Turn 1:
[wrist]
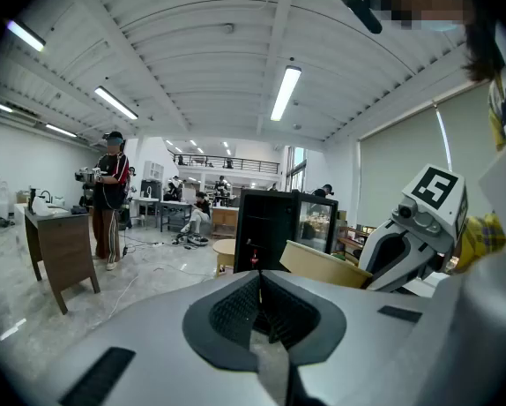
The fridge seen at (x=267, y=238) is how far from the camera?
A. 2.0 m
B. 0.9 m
B

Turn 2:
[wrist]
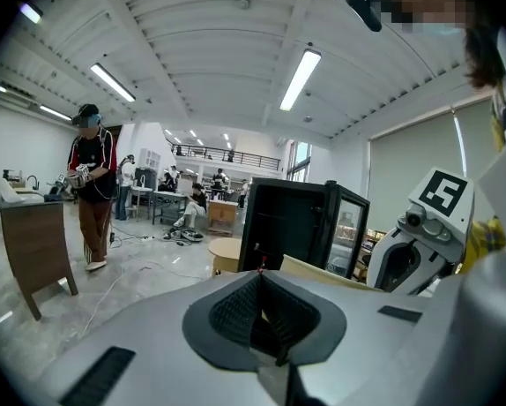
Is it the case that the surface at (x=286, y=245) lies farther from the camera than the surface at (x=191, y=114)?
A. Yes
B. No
B

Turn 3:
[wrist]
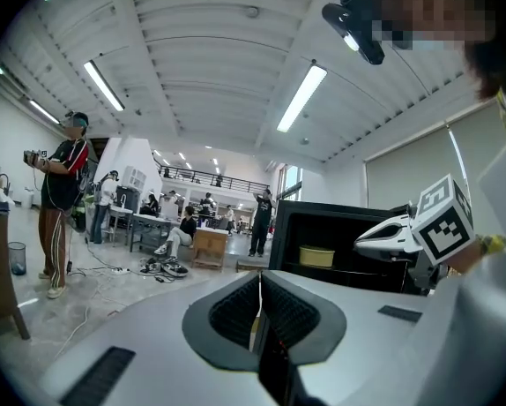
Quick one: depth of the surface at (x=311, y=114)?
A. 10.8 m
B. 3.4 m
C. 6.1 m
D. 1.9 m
D

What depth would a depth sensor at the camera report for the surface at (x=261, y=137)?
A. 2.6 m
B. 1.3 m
A

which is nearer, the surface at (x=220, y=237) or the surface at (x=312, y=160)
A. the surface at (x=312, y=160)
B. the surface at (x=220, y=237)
B

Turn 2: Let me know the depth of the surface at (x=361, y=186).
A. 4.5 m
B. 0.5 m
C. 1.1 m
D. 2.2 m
D

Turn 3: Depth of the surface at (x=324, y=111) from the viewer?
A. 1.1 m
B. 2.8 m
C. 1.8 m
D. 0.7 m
C

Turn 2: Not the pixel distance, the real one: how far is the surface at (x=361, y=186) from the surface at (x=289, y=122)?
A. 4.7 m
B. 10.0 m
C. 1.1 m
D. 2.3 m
D

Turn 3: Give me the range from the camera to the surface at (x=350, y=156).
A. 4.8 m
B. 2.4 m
B

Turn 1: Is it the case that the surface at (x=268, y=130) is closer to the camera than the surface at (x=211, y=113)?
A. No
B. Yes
A

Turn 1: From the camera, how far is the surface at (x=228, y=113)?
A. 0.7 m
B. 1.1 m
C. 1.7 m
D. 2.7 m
D

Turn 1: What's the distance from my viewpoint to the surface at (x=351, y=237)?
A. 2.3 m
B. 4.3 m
A

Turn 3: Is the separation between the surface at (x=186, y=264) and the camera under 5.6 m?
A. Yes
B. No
A

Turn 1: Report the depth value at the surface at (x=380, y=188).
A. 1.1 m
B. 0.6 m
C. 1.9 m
C

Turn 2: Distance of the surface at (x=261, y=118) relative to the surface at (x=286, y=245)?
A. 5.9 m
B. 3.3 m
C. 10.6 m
B

